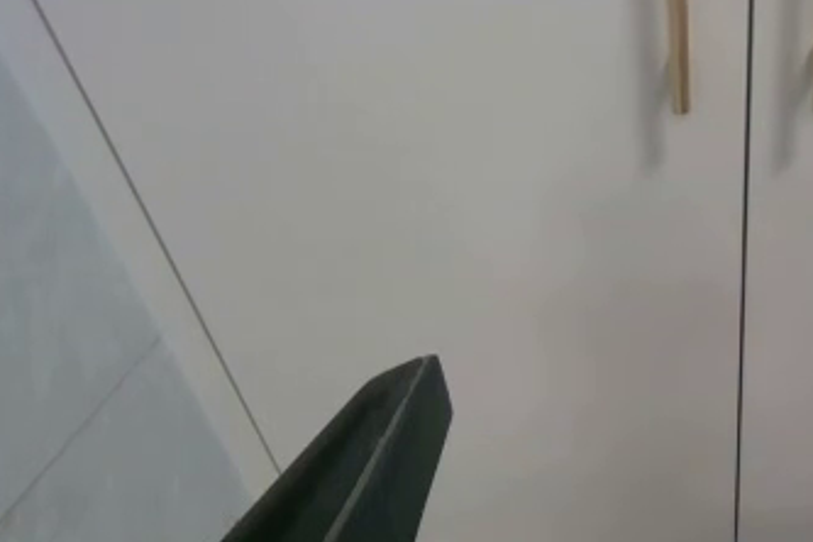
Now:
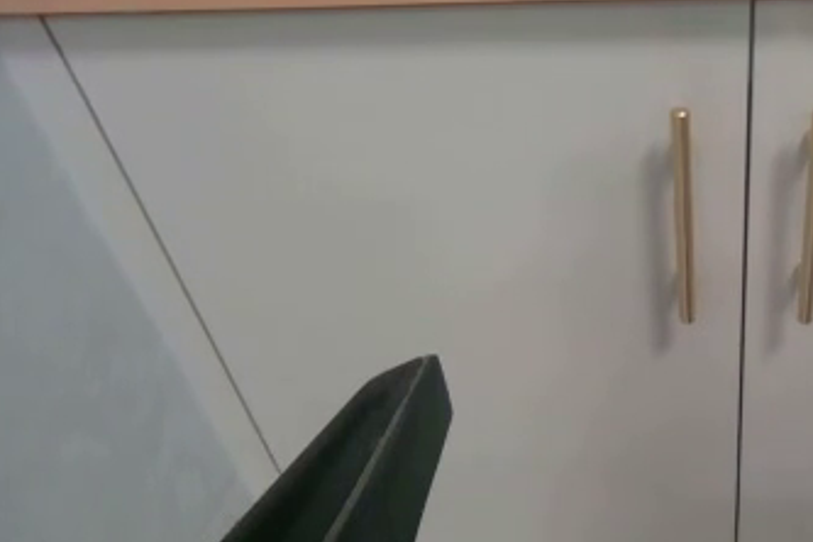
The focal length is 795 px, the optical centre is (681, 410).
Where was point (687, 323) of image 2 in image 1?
[681, 120]
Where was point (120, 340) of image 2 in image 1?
[3, 141]
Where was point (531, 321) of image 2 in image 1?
[495, 121]
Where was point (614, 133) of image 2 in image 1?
out of view
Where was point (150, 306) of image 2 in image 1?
[40, 103]
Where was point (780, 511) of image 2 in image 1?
[789, 389]
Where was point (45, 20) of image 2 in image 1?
out of view
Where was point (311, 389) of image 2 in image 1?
[240, 220]
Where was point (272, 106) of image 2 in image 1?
out of view
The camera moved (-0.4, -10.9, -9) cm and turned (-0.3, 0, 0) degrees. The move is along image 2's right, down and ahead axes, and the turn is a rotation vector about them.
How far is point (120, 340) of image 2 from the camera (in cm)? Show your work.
Match in image 1: (3, 141)
Lens distortion: small
Without the rotation = (3, 141) rotated by (0.3, 0, 0) degrees = (2, 136)
Parallax in y = 136 − 340 = -204 px
Pixels from centre = 136 − 410 = -274 px
Depth = (focal length × move down − pixels from centre × move ahead) / parallax = (795 × (-10.9) − (-274) × (-9)) / (-204) = (-8665.5 − 2466) / (-204) = -11131.5 / (-204) = 54.6 cm
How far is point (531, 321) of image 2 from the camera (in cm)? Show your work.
Match in image 1: (495, 121)
Lens distortion: small
Without the rotation = (495, 121) rotated by (0.3, 0, 0) degrees = (495, 116)
Parallax in y = 116 − 321 = -205 px
Pixels from centre = 116 − 410 = -294 px
Depth = (focal length × move down − pixels from centre × move ahead) / parallax = (795 × (-10.9) − (-294) × (-9)) / (-205) = (-8665.5 − 2646) / (-205) = -11311.5 / (-205) = 55.2 cm
